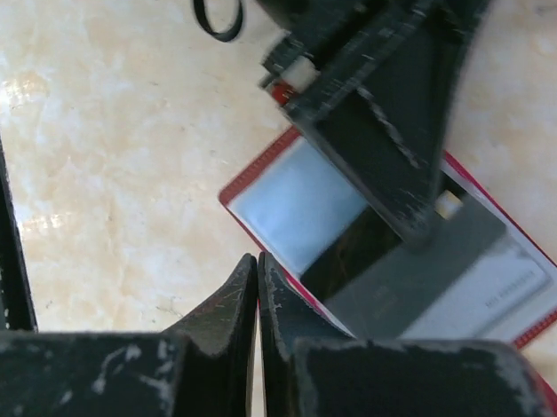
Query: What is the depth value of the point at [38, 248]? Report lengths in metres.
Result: It's roughly 0.231 m from the lens.
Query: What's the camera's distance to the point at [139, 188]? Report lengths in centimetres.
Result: About 22.1 cm.
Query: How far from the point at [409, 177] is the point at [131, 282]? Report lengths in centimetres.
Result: roughly 16.4 cm
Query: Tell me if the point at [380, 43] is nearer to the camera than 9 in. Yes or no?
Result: Yes.
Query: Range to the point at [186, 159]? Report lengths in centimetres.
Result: 21.6 cm.
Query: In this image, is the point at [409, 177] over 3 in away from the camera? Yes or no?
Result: Yes.
